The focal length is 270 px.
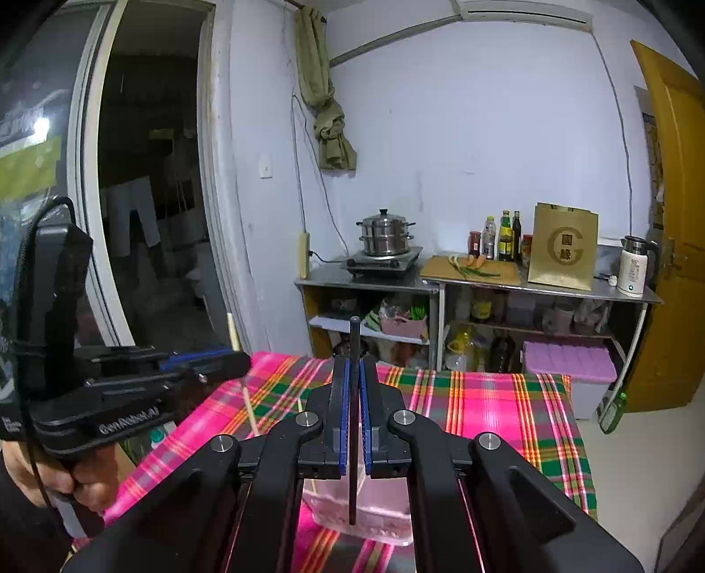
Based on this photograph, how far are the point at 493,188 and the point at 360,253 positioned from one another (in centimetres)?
80.9

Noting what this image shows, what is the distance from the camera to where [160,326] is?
7.774 ft

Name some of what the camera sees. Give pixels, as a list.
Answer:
- black chopstick (353, 442)

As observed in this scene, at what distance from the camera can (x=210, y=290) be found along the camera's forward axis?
1.848m

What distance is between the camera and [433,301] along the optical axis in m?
1.151

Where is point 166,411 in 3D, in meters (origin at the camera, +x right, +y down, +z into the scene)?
(-0.086, 0.057, 0.096)

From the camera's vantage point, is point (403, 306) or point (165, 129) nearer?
point (403, 306)

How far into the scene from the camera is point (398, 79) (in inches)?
49.55

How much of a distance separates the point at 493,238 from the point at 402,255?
0.524 meters

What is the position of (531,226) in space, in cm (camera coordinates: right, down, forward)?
(95.4, -33.1, 121.8)

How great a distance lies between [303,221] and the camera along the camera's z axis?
143.9 centimetres

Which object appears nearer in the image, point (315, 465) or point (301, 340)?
point (315, 465)

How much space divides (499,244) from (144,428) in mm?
1533

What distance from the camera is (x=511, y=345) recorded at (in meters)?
1.356

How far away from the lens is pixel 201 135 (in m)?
1.025

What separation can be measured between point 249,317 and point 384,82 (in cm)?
153.4

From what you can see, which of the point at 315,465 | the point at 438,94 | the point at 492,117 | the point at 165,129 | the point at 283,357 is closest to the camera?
the point at 315,465

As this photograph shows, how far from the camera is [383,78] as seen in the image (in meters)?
1.291
